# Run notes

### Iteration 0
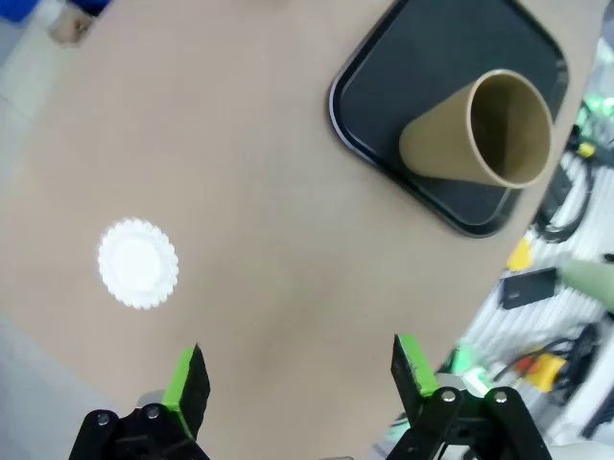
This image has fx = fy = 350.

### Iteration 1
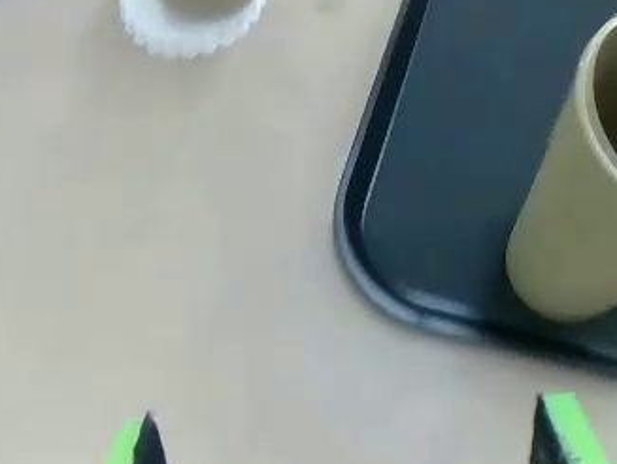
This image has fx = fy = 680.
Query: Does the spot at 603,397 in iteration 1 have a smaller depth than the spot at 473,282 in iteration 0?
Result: Yep.
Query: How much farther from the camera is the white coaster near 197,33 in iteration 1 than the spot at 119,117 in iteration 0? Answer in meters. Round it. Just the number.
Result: 0.09
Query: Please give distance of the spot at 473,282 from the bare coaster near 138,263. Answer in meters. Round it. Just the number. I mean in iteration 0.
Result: 0.38
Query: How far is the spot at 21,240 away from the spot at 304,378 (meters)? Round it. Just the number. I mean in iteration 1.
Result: 0.17
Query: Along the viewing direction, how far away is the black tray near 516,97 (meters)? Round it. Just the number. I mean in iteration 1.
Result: 0.38
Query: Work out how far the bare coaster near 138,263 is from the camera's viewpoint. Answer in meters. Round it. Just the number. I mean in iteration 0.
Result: 0.34
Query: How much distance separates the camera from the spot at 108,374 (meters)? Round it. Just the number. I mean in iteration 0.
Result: 0.35
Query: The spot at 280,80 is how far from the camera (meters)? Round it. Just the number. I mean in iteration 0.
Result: 0.33
